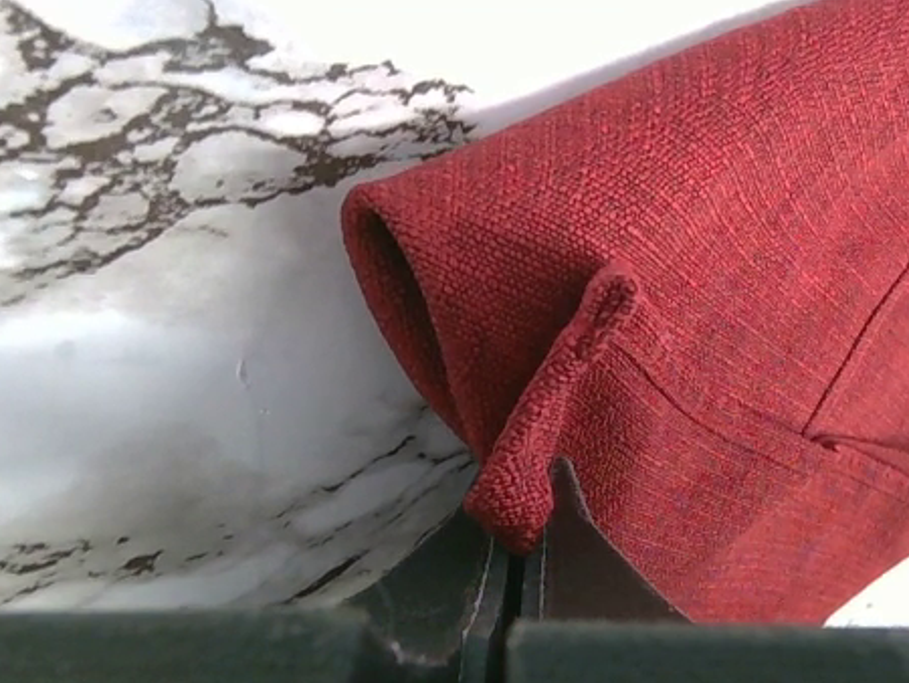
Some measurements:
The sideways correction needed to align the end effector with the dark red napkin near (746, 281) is 4.5 cm to the right.
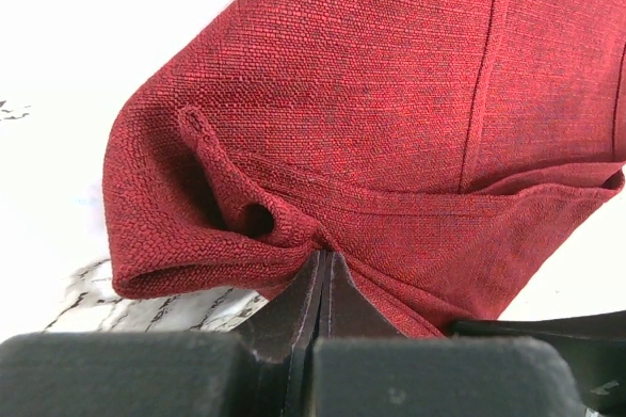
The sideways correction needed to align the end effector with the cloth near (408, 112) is 3.1 cm to the right.
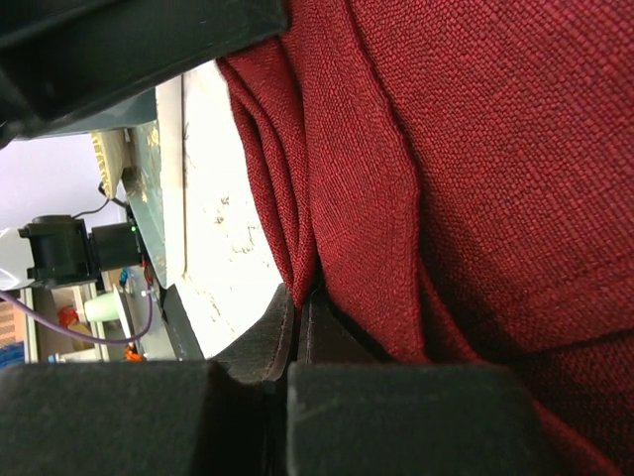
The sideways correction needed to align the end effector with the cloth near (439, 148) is 3.2 cm to the right.
